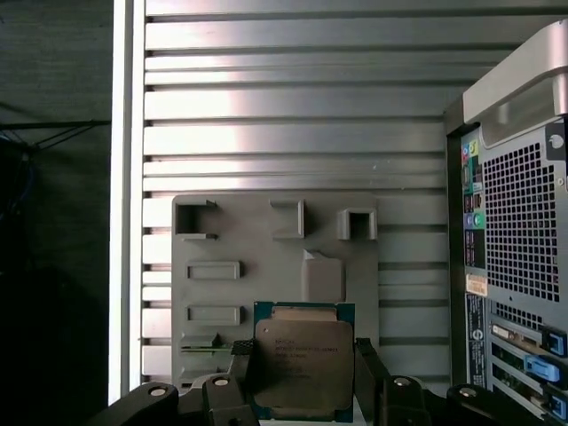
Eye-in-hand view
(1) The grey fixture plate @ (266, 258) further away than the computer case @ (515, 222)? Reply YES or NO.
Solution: YES.
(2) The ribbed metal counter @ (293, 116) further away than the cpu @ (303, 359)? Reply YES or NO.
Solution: YES.
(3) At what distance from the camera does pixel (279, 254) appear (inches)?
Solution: It's roughly 15 inches from the lens.
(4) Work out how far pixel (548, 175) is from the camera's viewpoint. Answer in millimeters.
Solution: 236 millimeters.
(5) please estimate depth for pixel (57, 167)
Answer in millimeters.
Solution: 1253 millimeters.
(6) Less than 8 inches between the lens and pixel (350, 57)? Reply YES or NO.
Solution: NO.
